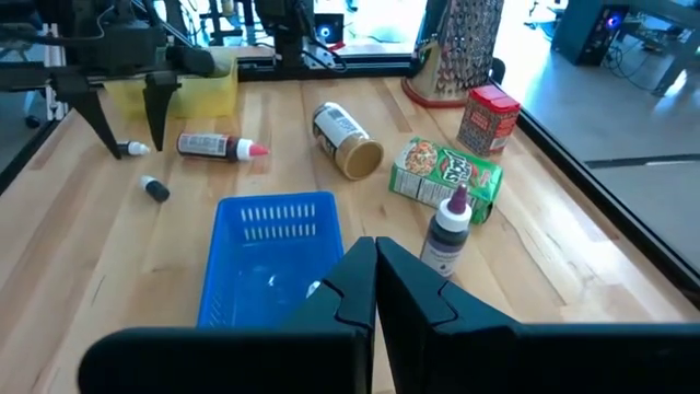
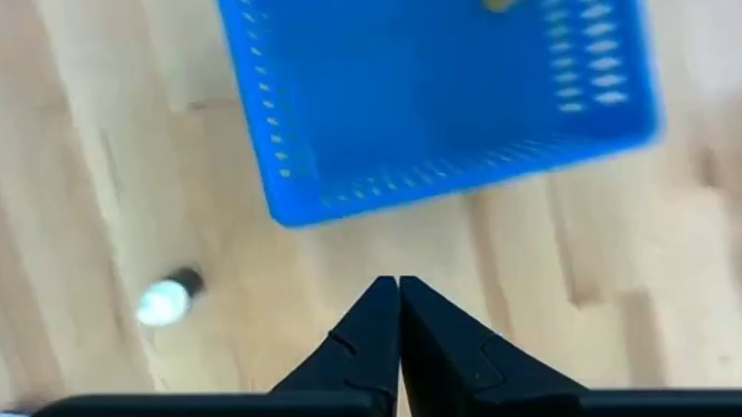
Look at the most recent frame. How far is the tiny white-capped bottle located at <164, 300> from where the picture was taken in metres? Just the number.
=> 0.198
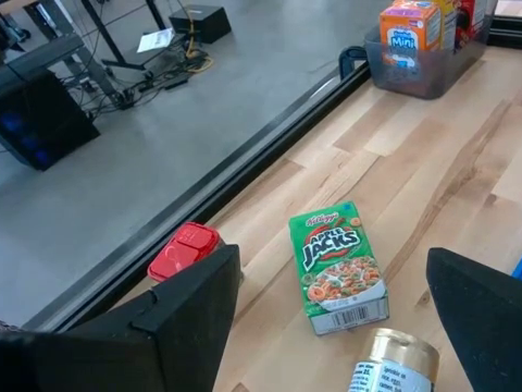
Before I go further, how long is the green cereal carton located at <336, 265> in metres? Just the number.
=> 0.127
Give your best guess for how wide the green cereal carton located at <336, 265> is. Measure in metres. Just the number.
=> 0.074
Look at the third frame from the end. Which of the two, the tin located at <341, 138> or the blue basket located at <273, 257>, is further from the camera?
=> tin
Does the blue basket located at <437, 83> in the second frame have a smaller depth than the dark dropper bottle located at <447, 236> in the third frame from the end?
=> yes
